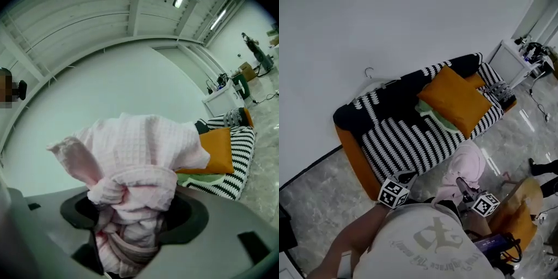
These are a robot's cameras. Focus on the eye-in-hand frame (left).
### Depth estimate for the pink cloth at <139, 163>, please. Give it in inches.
2.6 in from the camera.

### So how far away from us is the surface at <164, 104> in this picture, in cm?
Its depth is about 102.2 cm.

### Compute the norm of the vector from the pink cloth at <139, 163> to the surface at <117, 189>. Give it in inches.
Estimated: 1.1 in.

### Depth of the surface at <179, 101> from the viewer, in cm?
The surface at <179, 101> sits about 107.4 cm away.

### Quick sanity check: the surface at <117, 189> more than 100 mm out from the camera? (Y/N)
N

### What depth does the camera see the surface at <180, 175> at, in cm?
Roughly 68.3 cm from the viewpoint.

